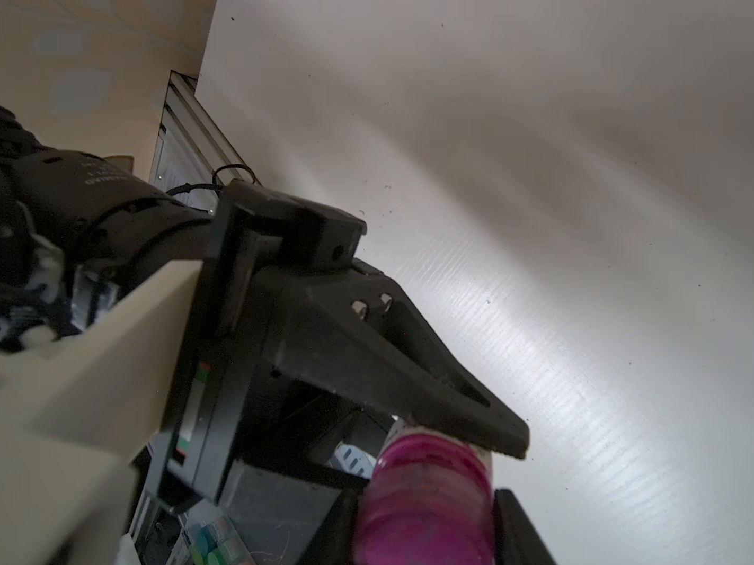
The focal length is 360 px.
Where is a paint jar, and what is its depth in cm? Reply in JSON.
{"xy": [422, 528], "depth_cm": 8.0}
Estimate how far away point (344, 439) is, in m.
0.149
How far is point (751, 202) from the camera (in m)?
0.176
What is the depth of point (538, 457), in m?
0.250
